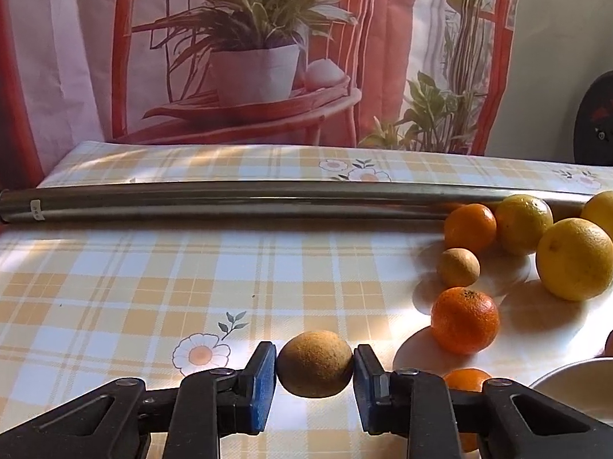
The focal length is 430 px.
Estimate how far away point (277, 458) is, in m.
0.18
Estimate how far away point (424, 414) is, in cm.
8.2
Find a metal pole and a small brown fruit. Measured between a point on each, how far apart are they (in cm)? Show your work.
Metal pole: at (234, 202), depth ≈ 30.8 cm
Small brown fruit: at (315, 363), depth ≈ 13.9 cm
Gap in the image plane ≈ 9.3 cm
Depth gap = 30.8 - 13.9 = 16.9 cm
Straight-line distance = √(gap in the image plane² + depth gap²) = √(9.3² + 16.9²) = 19.3 cm
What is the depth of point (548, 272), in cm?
25.2
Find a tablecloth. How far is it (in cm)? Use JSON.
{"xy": [91, 288], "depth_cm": 25.4}
